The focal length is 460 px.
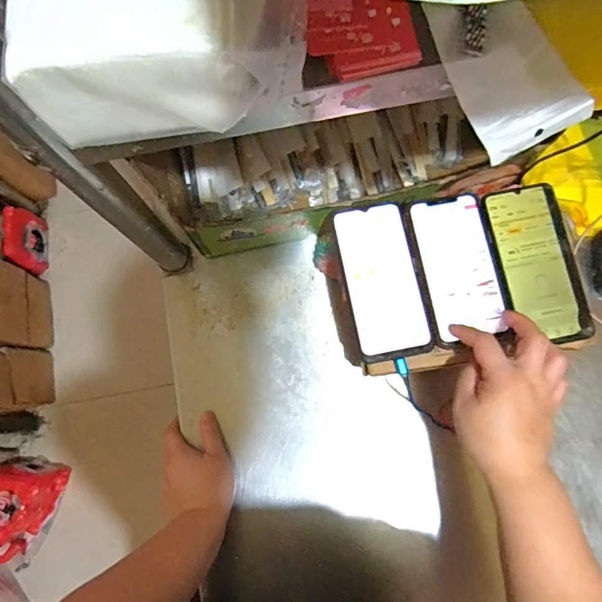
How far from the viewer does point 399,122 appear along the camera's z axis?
574 mm

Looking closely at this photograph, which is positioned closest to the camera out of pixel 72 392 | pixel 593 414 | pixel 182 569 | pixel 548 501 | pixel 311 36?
pixel 311 36

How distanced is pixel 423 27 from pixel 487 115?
71mm

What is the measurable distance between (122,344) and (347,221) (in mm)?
1052

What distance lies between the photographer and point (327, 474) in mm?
528

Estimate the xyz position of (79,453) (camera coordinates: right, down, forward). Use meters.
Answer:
(-0.625, 0.429, 1.288)

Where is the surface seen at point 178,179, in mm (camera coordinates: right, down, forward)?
(-142, -140, 529)

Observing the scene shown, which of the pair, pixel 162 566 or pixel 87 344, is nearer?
pixel 162 566

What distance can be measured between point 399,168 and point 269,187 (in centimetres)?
16.6

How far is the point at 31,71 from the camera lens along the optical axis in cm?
22.9

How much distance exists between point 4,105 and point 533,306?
1.509 ft

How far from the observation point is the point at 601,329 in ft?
1.753

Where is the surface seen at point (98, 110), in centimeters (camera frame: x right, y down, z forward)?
(-11.5, -10.9, 26.1)

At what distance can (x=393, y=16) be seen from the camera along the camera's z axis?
0.949ft

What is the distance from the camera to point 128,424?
4.358 ft

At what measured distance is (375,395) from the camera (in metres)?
0.545

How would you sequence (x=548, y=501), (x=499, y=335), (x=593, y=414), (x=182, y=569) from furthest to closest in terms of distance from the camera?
(x=593, y=414) → (x=499, y=335) → (x=182, y=569) → (x=548, y=501)

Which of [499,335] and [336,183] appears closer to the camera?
[499,335]

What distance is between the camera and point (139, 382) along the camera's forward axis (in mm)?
1347

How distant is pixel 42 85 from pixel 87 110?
0.026 meters

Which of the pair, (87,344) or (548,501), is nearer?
(548,501)

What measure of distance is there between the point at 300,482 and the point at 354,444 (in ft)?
0.252

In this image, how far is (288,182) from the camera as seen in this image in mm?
550
